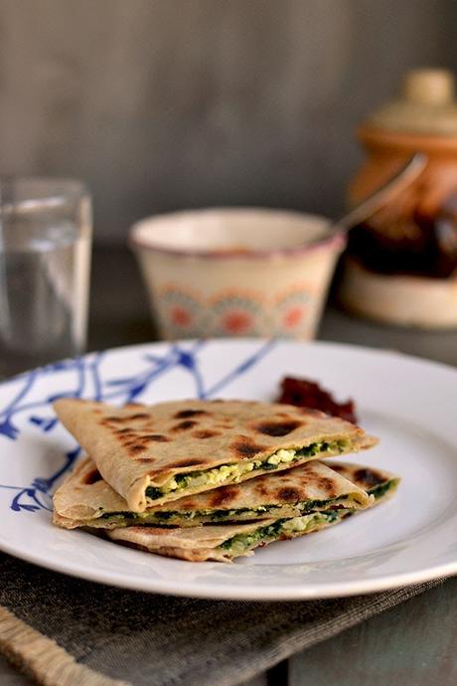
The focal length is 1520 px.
How long is the bowl rim at its longest point? [cm] Just the number. -> 12.5
What is the longest measurement of the folded paratha near (x=201, y=442)? [cm] Just the number. -> 12.6
How long is it, the stack of paratha near (x=212, y=473)? [cm] Just the number. -> 13.6
Of the metal spoon and the stack of paratha near (x=212, y=473), which lies nearer to the camera? -> stack of paratha
How do the ceramic bowl and the folded paratha near (x=201, y=442) compare, which is closer to the camera? -> folded paratha
What's the camera depth reading for the bowl rim? [cm] Just the number. -> 85.8
